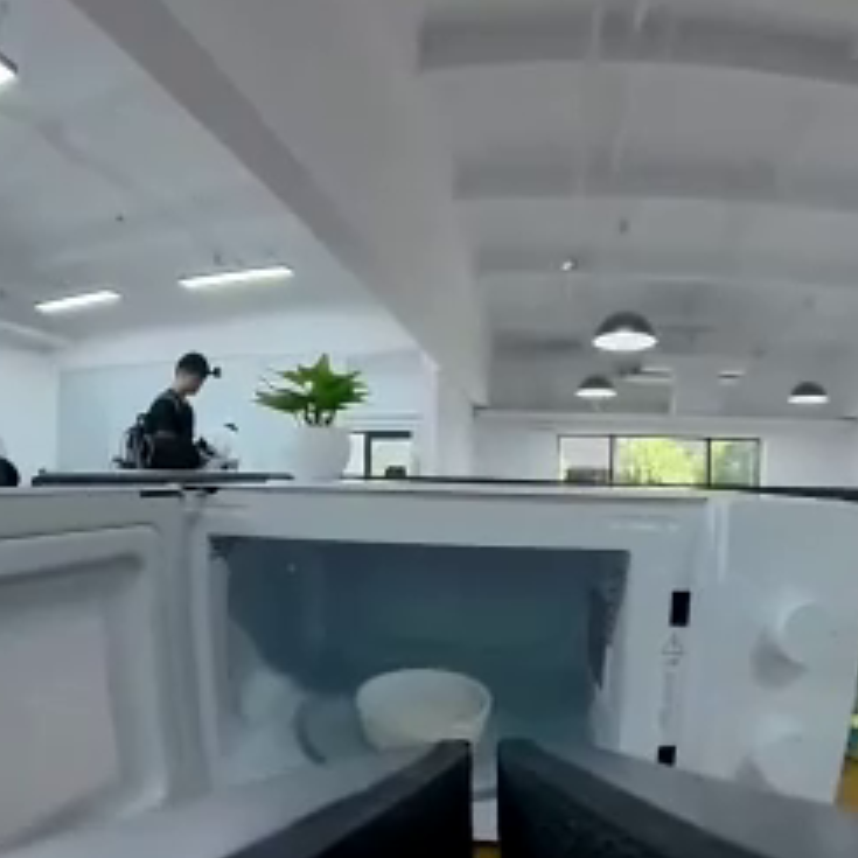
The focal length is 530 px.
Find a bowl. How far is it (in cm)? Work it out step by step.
Position in the image: (404, 705)
Endpoints: (360, 713), (492, 700)
Apparent size = sqrt((492 - 360)**2 + (713 - 700)**2) = 133 px
Real size ~ 10.1 cm
Distance = focal length * real size / apparent size = 530 * 10.1 / 133 = 40.2 cm
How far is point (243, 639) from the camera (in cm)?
41.6
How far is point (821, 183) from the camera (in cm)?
379.4
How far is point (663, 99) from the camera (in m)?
3.12
